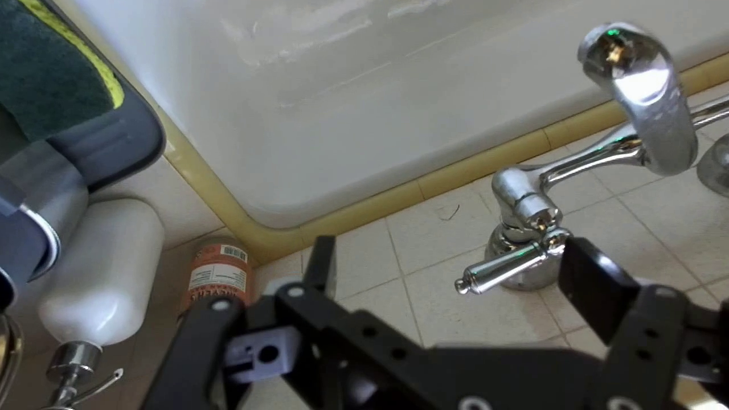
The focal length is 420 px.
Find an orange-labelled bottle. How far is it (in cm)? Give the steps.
Location: (219, 273)
Edge pixels: (189, 277), (251, 270)
Span in the image = √((251 - 189)² + (277 - 270)²) = 62 px
Physical span ≈ 6.1 cm
Depth = focal length × physical span / span in the image = 420 × 6.1 / 62 = 41.3 cm
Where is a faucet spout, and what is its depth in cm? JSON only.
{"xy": [655, 114], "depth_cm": 21.3}
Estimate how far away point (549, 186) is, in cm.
31.1
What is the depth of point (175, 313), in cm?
49.8
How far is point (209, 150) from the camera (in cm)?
42.8
